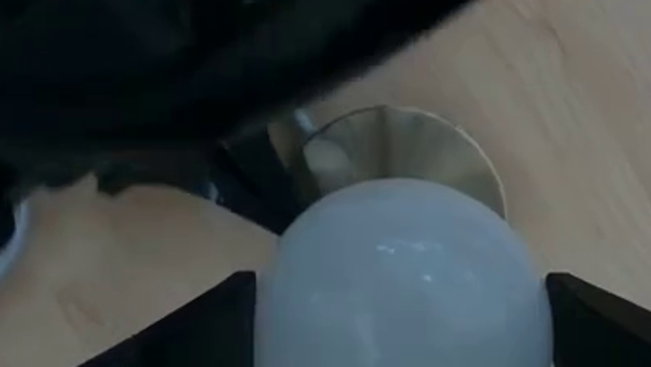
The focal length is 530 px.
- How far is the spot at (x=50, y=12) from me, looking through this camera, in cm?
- 10.5cm
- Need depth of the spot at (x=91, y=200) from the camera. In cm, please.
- 24.9cm
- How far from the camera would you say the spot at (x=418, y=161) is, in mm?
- 223mm
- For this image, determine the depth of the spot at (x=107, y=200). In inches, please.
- 9.8in
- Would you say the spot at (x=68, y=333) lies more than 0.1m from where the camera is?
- yes
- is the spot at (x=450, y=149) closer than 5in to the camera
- no
